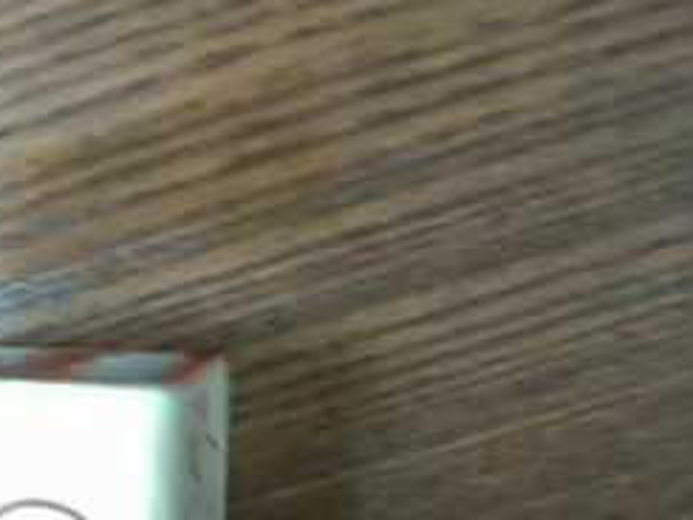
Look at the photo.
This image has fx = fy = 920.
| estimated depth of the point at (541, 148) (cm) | 10.0 |
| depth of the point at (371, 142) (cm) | 10.0 |
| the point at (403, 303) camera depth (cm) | 10.0 |
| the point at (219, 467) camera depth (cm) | 9.5 |
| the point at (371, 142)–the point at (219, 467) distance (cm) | 3.8 |
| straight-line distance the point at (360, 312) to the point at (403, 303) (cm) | 0.5 |
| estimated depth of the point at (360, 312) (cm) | 10.0 |
